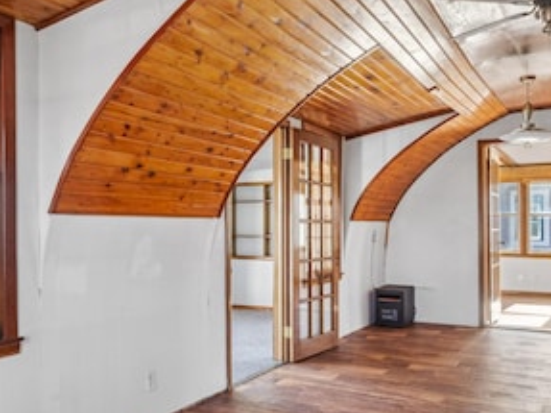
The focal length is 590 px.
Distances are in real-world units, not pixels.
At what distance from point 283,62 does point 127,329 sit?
183cm

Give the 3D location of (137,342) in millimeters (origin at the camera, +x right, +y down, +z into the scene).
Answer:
(-858, 849, 3652)

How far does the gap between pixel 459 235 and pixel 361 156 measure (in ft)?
5.50

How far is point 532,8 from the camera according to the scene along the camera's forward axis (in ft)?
10.3

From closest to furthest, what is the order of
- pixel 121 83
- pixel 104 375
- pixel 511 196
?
pixel 121 83 < pixel 104 375 < pixel 511 196

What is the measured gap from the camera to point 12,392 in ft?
9.40

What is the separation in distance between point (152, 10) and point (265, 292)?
247 inches

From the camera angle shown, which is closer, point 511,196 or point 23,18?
point 23,18

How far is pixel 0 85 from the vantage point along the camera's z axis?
2873 millimetres

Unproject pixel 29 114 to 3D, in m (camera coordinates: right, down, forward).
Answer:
(-1.23, -0.46, 2.98)

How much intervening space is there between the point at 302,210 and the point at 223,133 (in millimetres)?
2141

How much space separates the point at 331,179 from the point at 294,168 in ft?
3.01

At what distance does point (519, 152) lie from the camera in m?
9.17

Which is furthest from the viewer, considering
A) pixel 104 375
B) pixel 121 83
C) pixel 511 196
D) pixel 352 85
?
pixel 511 196

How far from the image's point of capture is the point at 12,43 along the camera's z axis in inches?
114

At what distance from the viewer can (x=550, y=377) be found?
4.82 m

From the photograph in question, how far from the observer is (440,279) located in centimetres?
734

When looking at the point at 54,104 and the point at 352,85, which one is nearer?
the point at 54,104

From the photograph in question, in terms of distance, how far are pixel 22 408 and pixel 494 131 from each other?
5939mm

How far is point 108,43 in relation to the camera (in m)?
2.79

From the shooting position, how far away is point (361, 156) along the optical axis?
664 cm

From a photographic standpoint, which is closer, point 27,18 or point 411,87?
point 27,18

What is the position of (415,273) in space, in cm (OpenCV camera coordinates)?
(178, 86, 751)
